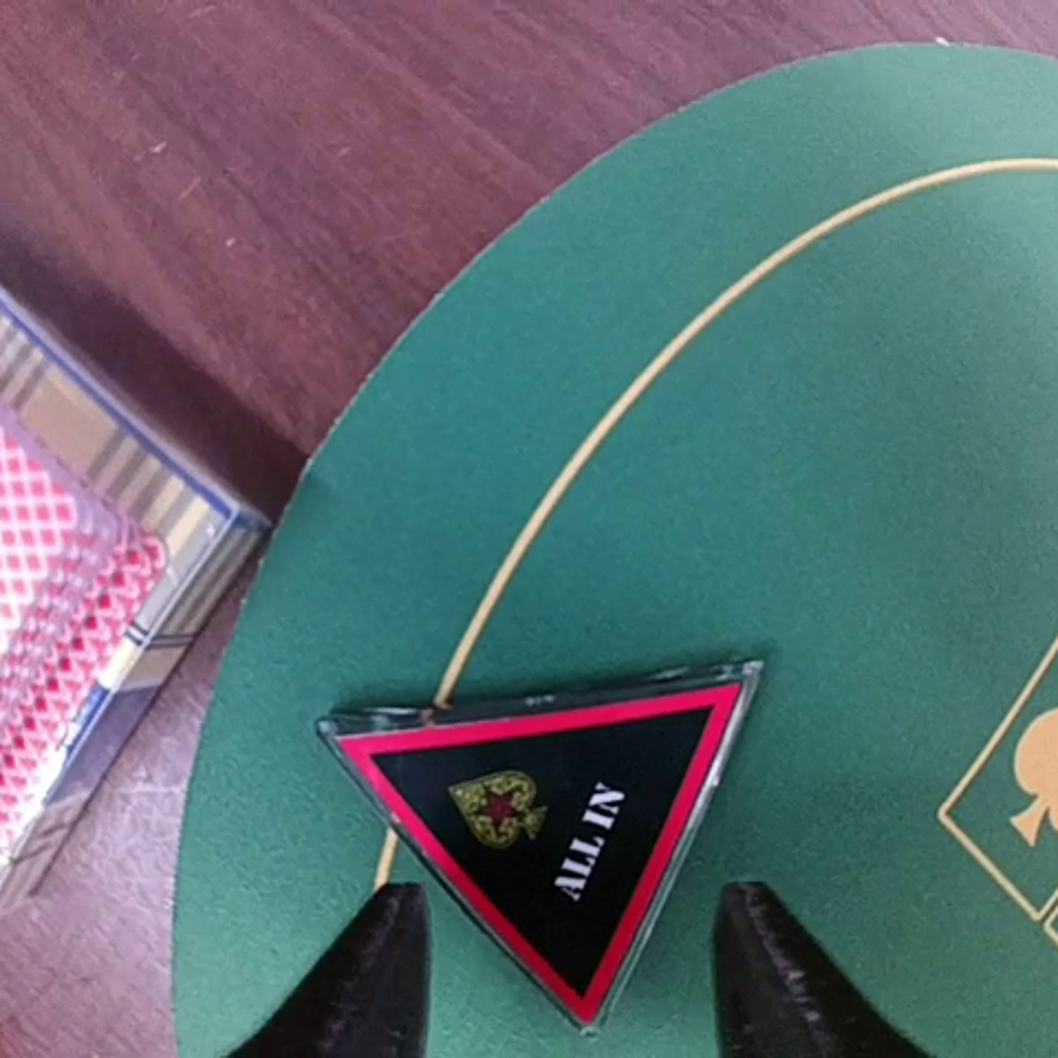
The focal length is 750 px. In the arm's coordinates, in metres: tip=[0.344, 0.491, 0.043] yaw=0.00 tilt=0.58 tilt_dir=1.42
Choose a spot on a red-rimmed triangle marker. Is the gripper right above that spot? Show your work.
Red-rimmed triangle marker: at (552, 810)
Going straight down, the gripper lands at: (564, 897)
Error right in the image ≈ -0.001 m
Error up in the image ≈ 0.014 m
Image right, in the arm's axes = (cos(yaw), sin(yaw)) = (cos(0.00), sin(0.00)) = (1.000, 0.000)
Image up, in the arm's axes = (-sin(yaw), cos(yaw)) = (0.000, 1.000)
Move = error right × image right + error up × image up = -0.001 × (1.000, 0.000) + 0.014 × (0.000, 1.000) = (-0.001, 0.014) m
Target = tip + move = (0.344, 0.491) + (-0.001, 0.014) = (0.343, 0.505) m
Length of the move = √((-0.001)² + 0.014²) = 0.014 m
Lined up (within 0.02 m)? 0.014 < 0.02, so yes
